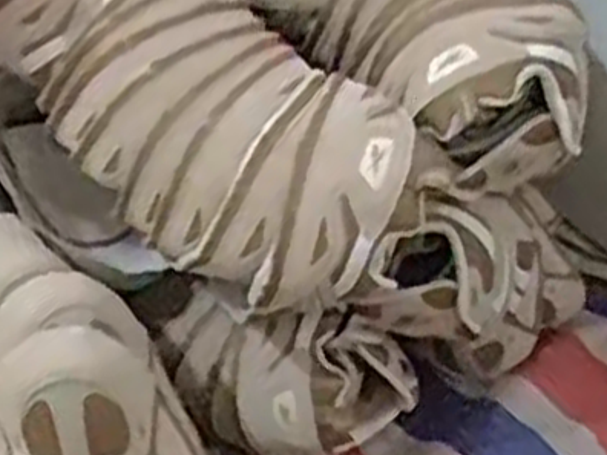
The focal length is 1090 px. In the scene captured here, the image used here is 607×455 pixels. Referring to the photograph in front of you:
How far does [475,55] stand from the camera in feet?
2.421

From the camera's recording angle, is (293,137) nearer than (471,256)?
Yes

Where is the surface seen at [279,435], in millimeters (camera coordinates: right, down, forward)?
(-17, 152, 794)

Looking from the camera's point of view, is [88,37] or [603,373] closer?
[88,37]

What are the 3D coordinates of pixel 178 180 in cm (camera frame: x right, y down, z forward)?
(-8.0, -3.0, 72.3)

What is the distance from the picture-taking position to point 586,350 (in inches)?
36.64

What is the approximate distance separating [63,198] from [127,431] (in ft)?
0.894

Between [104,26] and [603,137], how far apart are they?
485 mm

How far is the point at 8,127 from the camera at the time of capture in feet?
2.971

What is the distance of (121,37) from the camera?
764mm

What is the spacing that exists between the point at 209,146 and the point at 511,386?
1.152ft

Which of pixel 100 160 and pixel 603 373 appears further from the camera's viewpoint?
pixel 603 373

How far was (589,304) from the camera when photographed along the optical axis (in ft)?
3.145

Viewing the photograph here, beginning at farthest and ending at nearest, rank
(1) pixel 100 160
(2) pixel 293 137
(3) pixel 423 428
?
(3) pixel 423 428 > (1) pixel 100 160 > (2) pixel 293 137

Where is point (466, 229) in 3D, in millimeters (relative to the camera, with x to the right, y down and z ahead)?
(117, 1, 782)

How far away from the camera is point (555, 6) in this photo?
2.466 feet

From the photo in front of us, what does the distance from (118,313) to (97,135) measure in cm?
12.2

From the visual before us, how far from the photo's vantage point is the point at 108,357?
0.698 metres

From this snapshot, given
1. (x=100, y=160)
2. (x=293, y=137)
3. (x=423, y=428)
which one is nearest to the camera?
(x=293, y=137)

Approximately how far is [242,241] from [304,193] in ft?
0.172

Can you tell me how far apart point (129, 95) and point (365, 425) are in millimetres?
313

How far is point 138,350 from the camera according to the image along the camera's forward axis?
2.508 feet

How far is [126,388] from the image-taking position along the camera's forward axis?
0.701 meters
